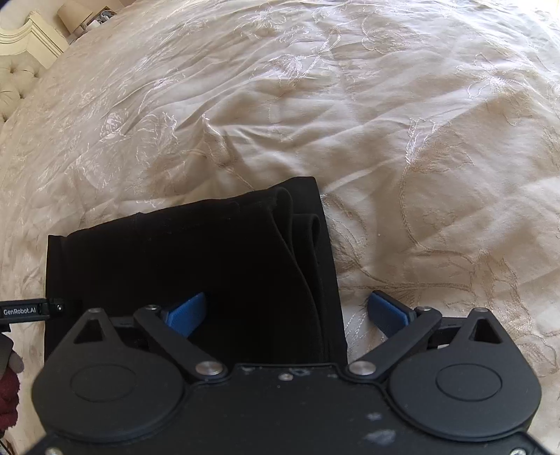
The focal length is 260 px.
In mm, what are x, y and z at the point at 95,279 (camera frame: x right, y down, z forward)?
(-134, 34, 145)

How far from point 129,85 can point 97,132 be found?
0.270 feet

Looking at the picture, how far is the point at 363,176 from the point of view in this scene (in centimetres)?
14.8

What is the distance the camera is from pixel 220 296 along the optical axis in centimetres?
13.6

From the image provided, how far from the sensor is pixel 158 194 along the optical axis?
196 mm

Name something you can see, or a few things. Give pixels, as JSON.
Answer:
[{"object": "lamp", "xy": [75, 15]}, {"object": "pants", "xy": [192, 252]}, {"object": "tufted headboard", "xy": [15, 81]}]

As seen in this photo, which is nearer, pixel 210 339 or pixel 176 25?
pixel 210 339

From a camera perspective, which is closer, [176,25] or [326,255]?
[326,255]

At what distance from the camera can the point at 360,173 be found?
0.150 metres

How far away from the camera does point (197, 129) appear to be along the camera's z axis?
0.188m

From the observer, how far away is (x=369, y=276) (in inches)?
5.15

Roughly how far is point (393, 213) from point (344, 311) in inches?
2.32

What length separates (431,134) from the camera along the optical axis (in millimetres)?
137

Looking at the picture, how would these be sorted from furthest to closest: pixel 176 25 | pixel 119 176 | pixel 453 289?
pixel 176 25
pixel 119 176
pixel 453 289

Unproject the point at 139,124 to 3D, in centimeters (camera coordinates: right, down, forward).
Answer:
(-15.9, -11.4, 23.2)

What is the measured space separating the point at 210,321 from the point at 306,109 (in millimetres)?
155

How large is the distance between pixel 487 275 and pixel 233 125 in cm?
18.9

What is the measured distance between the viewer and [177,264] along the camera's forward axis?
13.4 centimetres
